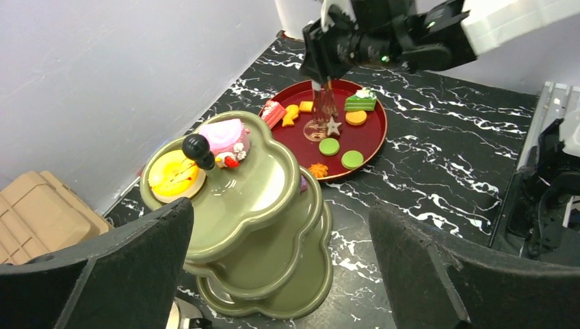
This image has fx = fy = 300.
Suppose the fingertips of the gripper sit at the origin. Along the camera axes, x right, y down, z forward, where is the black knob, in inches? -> (-3.5, -1.4, 6.2)
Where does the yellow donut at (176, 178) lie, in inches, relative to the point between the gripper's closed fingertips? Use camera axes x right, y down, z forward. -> (-4.9, -0.2, 7.7)
